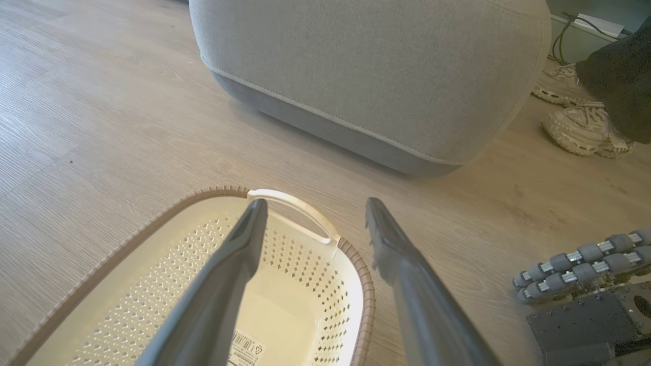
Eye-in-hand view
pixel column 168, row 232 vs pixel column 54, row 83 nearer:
pixel column 168, row 232
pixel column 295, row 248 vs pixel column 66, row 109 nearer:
pixel column 295, row 248
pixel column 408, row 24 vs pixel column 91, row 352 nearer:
pixel column 91, row 352
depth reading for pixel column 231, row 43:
16.9 inches
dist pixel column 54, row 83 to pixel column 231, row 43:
20.1 inches
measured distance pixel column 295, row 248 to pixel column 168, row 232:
5.6 inches
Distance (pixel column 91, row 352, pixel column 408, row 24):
19.3 inches
